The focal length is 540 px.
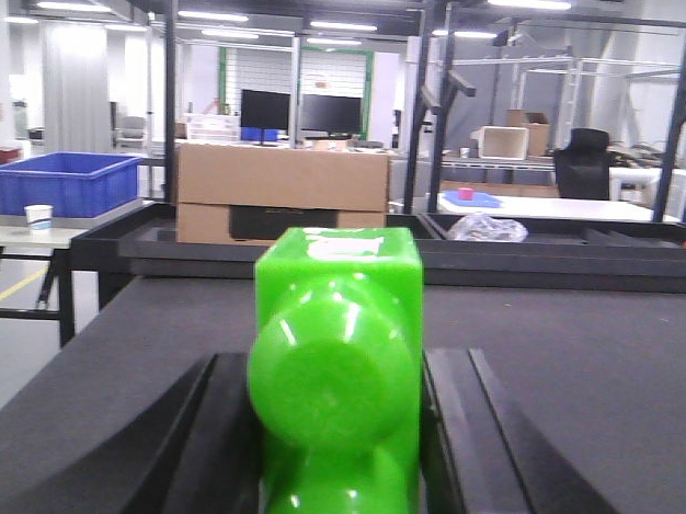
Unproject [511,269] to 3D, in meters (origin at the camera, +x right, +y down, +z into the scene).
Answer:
(0.370, 0.026, 1.201)

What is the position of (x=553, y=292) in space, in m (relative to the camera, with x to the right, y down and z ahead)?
(0.467, 0.077, 1.213)

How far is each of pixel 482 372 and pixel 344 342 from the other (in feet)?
0.105

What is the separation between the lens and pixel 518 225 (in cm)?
195.3

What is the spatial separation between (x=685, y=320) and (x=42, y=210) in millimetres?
1634

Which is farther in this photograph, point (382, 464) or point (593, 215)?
point (593, 215)

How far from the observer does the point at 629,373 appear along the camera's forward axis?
0.853m

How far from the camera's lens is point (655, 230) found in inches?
82.01

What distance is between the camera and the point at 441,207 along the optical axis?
2.423 metres

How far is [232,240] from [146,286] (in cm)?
19.9

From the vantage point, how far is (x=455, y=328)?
0.986 meters

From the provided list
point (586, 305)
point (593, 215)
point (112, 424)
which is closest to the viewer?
point (112, 424)

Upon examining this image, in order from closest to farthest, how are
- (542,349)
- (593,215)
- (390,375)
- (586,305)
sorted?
(390,375) < (542,349) < (586,305) < (593,215)

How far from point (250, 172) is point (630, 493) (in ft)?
2.806

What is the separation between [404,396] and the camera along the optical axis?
90mm

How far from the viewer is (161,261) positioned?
1137 millimetres

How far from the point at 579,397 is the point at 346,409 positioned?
780 millimetres

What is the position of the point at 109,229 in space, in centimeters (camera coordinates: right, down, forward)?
(-68.9, -8.1, 158.0)

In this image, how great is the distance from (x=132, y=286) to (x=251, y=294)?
246 millimetres

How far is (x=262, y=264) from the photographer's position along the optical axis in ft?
0.337

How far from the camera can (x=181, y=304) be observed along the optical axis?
1.022m

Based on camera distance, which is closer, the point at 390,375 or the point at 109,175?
the point at 390,375

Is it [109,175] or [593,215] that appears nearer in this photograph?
[109,175]
